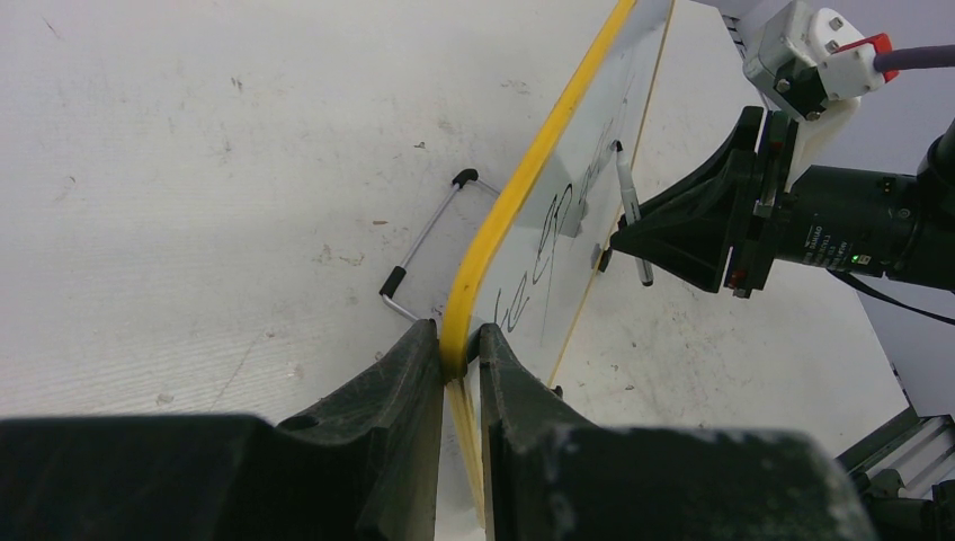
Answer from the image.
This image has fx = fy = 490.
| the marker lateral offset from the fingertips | Right by 10.7 cm |
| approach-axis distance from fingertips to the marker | 17.5 cm |
